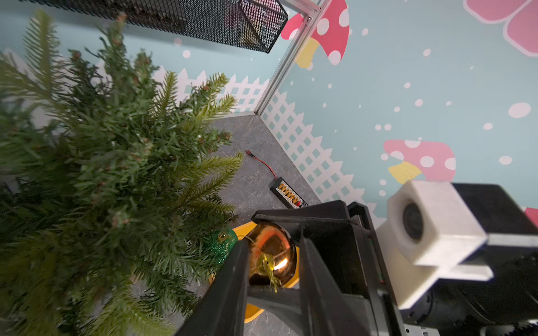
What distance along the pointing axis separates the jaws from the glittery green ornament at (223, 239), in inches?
around 4in
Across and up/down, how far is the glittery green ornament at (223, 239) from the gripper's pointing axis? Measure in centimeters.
left 6cm, then down 10cm
